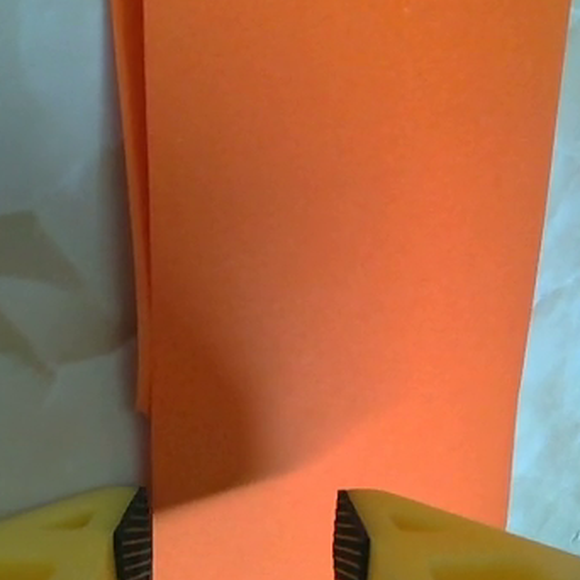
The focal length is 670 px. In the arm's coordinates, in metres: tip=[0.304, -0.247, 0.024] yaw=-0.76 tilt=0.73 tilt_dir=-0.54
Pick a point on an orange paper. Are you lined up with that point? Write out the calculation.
Orange paper: at (353, 39)
Where the gripper would land, going straight down: (203, 488)
Gap right in the image ≈ 0.026 m
Gap up in the image ≈ 0.065 m
Image right, in the arm's axes = (cos(yaw), sin(yaw)) = (cos(-0.76), sin(-0.76)) = (0.725, -0.689)
Image up, in the arm's axes = (-sin(yaw), cos(yaw)) = (0.689, 0.725)
Move = gap right × image right + gap up × image up = 0.026 × (0.725, -0.689) + 0.065 × (0.689, 0.725) = (0.064, 0.029) m
Target = tip + move = (0.304, -0.247) + (0.064, 0.029) = (0.368, -0.218) m
Distance to move = √(0.064² + 0.029²) = 0.070 m
Lined up (within 0.02 m)? 0.070 ≥ 0.02, so no
